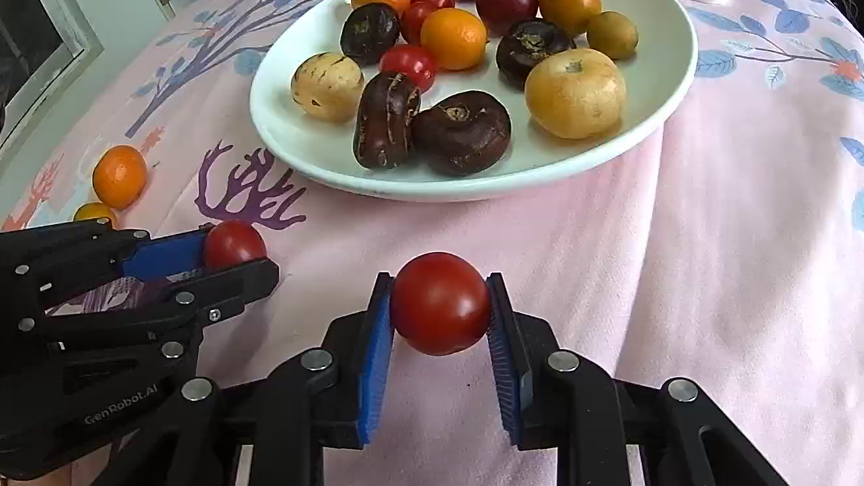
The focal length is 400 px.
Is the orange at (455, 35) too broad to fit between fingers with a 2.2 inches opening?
No
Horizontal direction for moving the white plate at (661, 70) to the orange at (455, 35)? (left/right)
left
